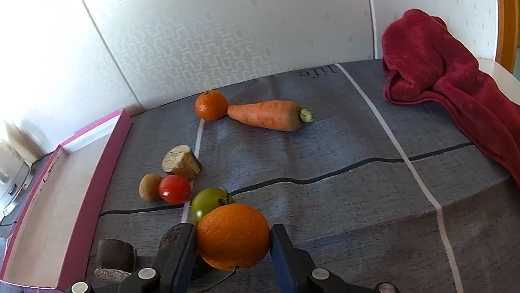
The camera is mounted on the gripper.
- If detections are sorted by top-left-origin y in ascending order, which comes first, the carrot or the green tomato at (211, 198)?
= the carrot
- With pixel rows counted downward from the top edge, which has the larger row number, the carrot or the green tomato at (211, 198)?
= the green tomato
